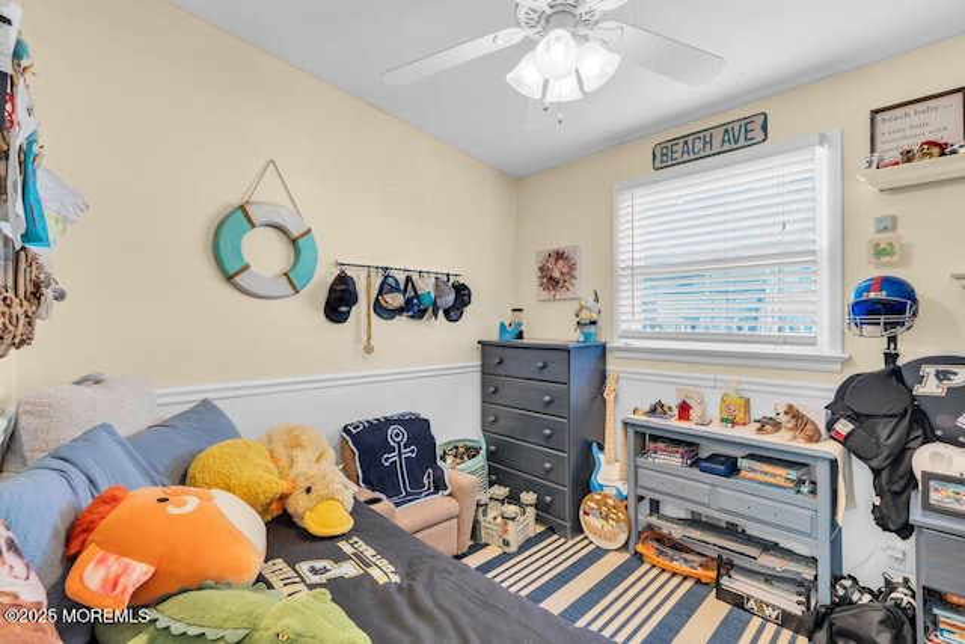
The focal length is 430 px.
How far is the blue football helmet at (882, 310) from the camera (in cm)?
174.8
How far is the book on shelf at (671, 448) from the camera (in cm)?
240.9
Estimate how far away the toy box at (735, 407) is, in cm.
225.2
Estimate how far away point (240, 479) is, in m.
1.41
